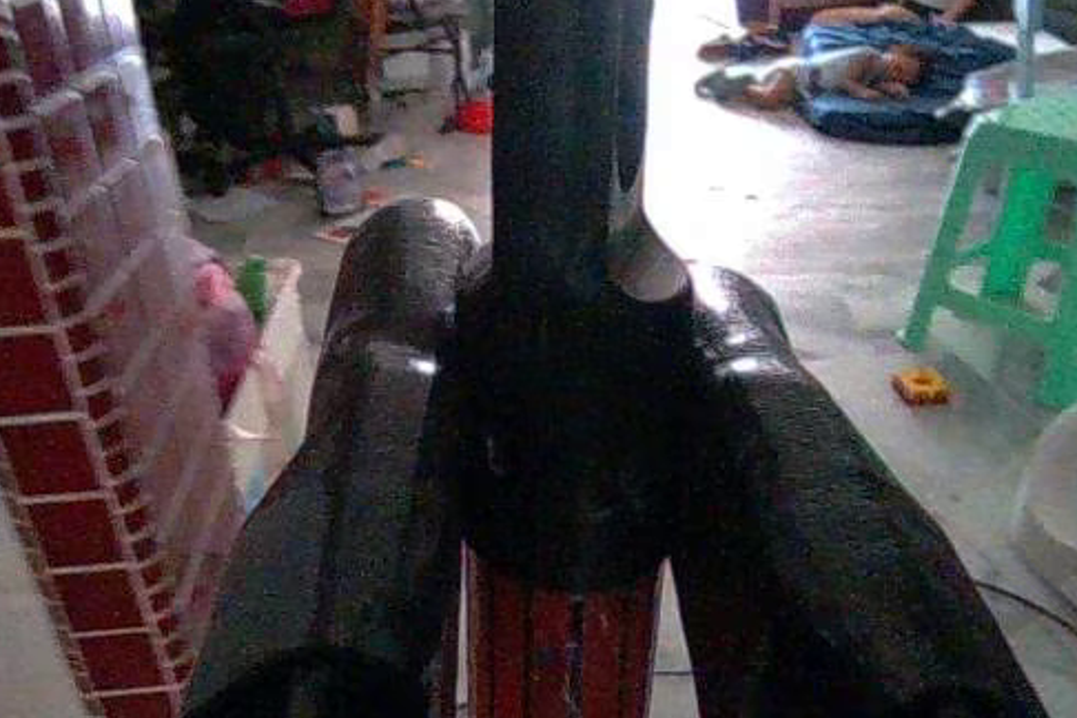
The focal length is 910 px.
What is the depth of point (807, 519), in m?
0.062
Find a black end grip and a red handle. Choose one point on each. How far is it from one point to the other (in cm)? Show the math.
Black end grip: at (561, 7), depth: about 6.6 cm
Red handle: at (561, 701), depth: about 9.3 cm
Gap across the image: about 6.3 cm
Depth gap = 9.3 - 6.6 = 2.7 cm
Distance = sqrt(gap across the image^2 + depth gap^2) = sqrt(6.3^2 + 2.7^2) = 6.9 cm
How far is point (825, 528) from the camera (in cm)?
6.1
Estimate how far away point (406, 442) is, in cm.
6.9
